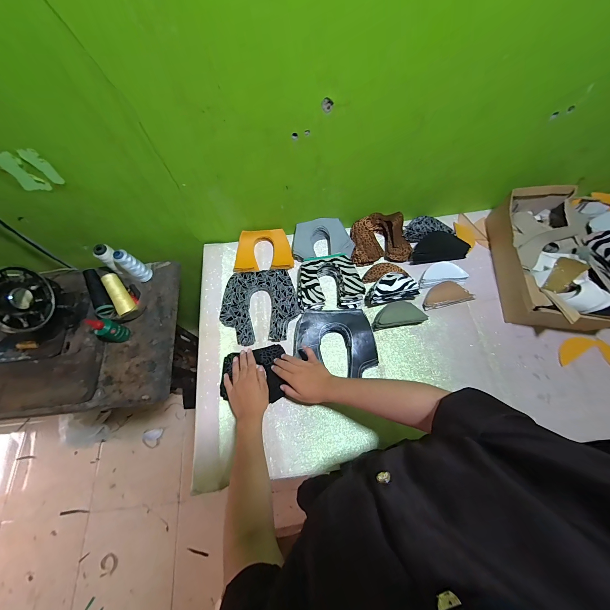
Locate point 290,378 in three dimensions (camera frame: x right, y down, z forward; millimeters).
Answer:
(-32, 155, 540)

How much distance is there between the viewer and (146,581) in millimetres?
1032

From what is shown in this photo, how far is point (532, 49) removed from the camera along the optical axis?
0.413 meters

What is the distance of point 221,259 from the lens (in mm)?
731

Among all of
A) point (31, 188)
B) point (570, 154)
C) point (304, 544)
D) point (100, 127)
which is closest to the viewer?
point (304, 544)

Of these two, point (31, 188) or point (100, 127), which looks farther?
point (31, 188)

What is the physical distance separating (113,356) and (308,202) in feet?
2.056

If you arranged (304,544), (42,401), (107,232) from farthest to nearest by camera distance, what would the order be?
(107,232), (42,401), (304,544)

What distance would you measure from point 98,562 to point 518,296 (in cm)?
178.5

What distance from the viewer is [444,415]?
0.327 m

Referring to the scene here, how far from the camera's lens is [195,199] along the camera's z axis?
0.614 meters

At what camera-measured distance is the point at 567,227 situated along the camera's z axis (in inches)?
23.94

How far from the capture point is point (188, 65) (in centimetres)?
37.7

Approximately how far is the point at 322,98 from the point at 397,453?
54.7cm

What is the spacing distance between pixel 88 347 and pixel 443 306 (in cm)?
89.5

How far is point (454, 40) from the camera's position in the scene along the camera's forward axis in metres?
0.391

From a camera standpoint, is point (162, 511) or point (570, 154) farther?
point (162, 511)

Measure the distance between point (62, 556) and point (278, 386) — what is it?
1.382 metres

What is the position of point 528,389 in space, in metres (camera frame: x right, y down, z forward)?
(0.486, 0.185, 0.558)

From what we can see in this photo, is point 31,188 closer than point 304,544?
No

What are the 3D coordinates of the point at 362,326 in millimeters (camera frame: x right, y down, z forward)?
(137, 52, 610)

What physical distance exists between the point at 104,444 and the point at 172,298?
1.070 m

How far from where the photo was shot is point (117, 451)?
1.230 meters
